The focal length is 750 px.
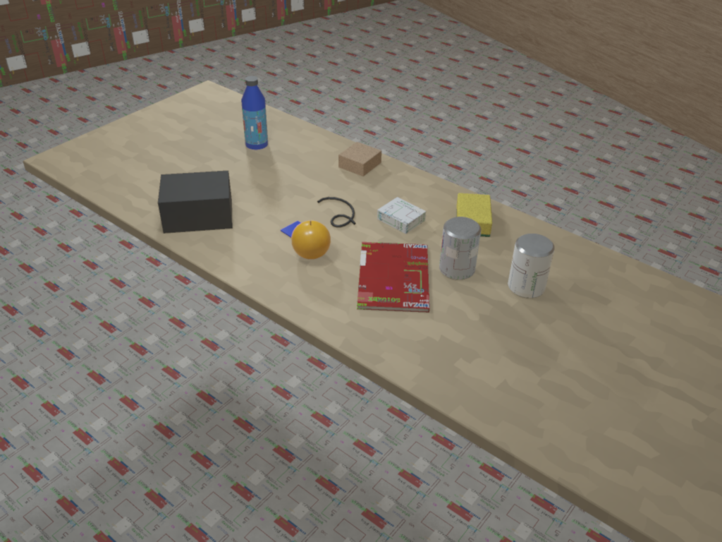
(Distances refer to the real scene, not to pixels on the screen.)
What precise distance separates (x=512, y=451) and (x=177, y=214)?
2.804ft

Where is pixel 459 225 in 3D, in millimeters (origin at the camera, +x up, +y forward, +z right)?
(90, 1469, 194)

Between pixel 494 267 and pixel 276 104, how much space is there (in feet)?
7.932

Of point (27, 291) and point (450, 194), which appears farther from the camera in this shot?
point (27, 291)

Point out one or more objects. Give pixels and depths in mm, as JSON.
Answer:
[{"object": "sponge", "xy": [476, 210], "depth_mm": 1638}, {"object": "can", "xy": [531, 265], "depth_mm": 1416}]

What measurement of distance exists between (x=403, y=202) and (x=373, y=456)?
2.556 ft

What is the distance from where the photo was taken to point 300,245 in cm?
151.2

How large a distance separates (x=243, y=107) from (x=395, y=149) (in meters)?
1.614

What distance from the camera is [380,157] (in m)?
1.844

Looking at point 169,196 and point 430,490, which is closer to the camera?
point 169,196

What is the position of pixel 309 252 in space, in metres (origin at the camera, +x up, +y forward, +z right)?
(0.038, 1.513, -0.105)

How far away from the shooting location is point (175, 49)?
4.204 metres

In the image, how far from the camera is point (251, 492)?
1.976m

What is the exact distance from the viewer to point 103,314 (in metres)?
2.501

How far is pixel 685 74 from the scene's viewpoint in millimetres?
3418

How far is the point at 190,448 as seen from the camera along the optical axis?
6.832ft

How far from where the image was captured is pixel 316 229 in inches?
59.55
